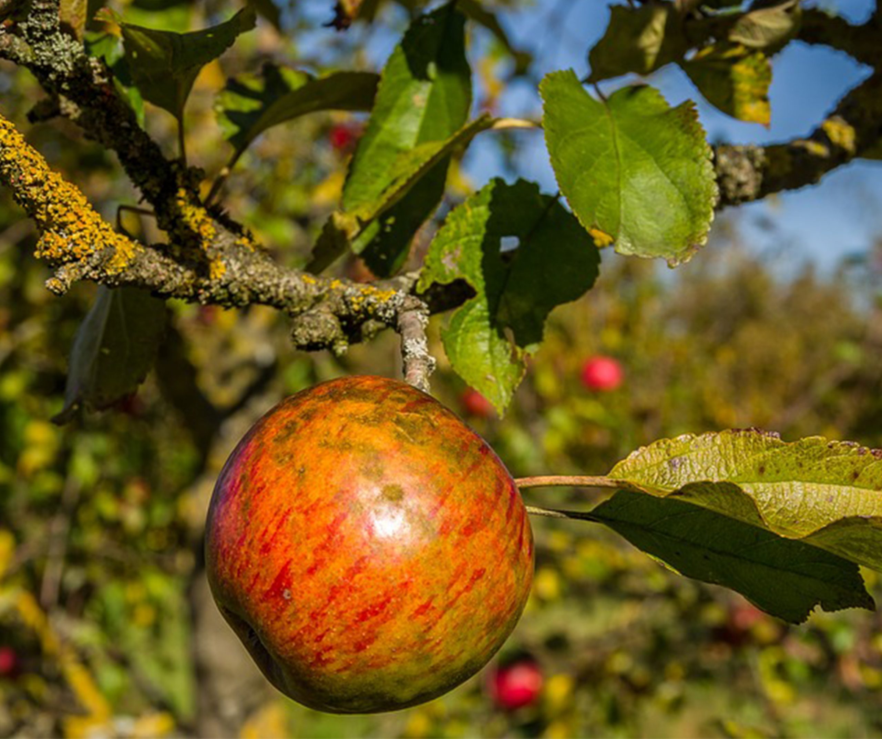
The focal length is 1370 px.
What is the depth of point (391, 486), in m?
0.30
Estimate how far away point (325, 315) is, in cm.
34.0
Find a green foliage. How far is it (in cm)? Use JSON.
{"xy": [507, 280], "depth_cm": 35.8}
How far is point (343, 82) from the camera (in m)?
0.39
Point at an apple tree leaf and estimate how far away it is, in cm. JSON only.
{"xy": [734, 553], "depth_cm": 31.3}
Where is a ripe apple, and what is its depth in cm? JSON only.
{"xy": [367, 547], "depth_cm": 29.3}
